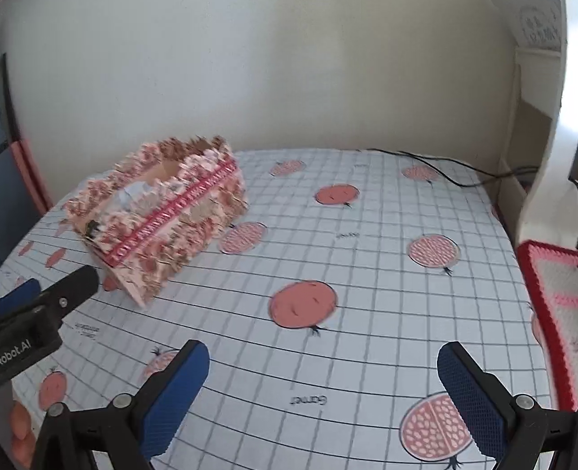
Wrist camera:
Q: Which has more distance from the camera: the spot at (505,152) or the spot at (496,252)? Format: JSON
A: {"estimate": "spot at (505,152)"}
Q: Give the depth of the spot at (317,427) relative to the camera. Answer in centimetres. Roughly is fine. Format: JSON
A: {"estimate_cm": 18}
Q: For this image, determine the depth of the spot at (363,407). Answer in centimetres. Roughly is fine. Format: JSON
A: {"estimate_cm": 19}
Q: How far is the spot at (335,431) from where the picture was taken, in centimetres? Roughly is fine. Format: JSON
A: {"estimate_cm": 18}
